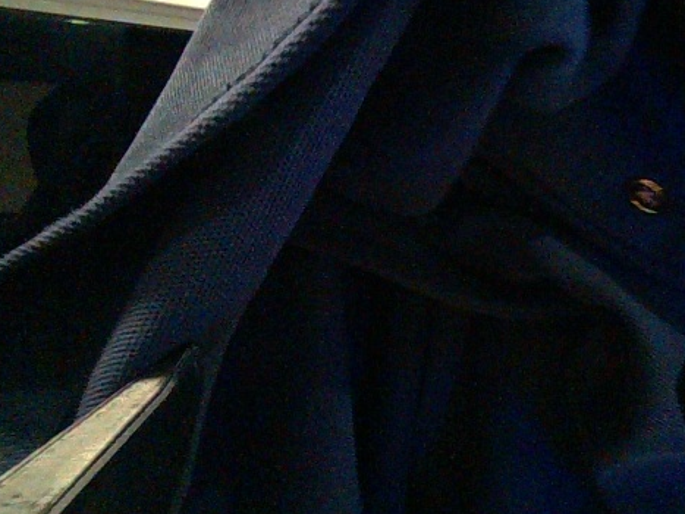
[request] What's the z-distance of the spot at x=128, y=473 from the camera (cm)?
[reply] 7.7 cm.
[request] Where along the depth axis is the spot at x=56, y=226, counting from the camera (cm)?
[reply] I'd say 9.7 cm.
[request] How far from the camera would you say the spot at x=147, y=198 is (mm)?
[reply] Roughly 99 mm from the viewpoint.
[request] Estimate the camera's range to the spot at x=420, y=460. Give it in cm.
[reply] It's about 15.0 cm away.
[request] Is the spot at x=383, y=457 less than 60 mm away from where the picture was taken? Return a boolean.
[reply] false
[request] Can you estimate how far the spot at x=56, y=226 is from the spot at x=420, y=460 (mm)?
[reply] ~103 mm
